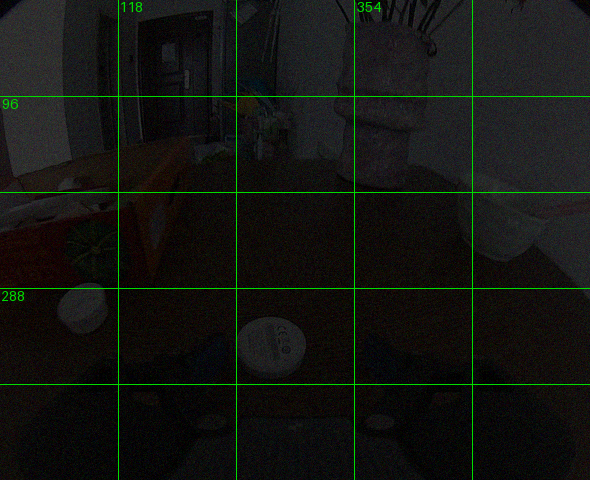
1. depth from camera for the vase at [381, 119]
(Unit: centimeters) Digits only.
33.4
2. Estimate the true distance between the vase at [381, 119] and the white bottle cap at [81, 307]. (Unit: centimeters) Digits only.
37.1
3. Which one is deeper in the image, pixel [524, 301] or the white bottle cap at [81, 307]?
pixel [524, 301]
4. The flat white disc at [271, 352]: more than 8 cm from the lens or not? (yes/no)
Yes.
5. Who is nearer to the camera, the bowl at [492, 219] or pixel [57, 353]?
pixel [57, 353]
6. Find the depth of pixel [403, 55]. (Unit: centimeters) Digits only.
28.6
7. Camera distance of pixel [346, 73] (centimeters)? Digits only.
34.4
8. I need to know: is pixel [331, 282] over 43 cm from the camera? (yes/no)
No.
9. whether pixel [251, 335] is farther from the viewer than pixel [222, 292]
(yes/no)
No.
